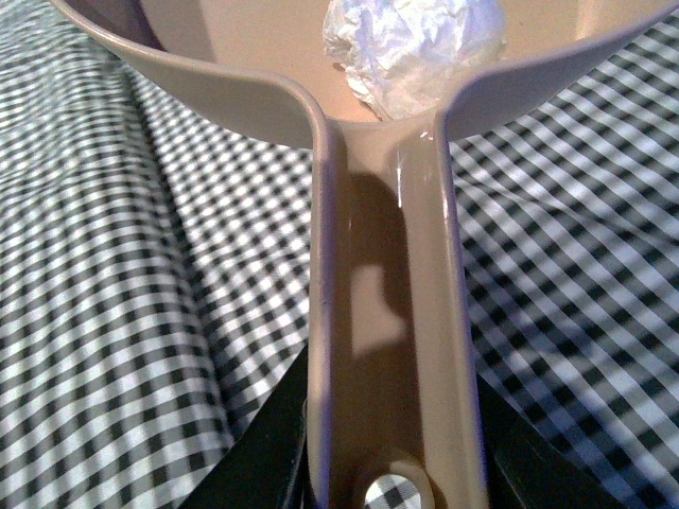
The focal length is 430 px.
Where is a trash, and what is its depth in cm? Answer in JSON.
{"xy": [408, 48], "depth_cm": 13.6}
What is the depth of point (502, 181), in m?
0.341
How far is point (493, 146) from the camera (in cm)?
36.0
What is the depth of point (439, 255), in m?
0.081
